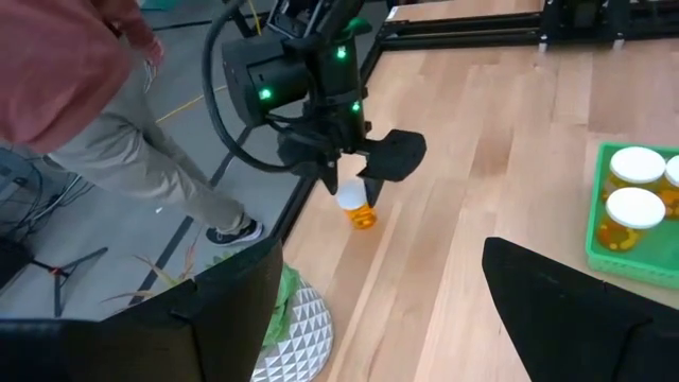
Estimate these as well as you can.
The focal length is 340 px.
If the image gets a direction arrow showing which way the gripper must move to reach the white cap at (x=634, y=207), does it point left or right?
right

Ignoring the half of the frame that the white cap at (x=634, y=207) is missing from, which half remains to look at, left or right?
right

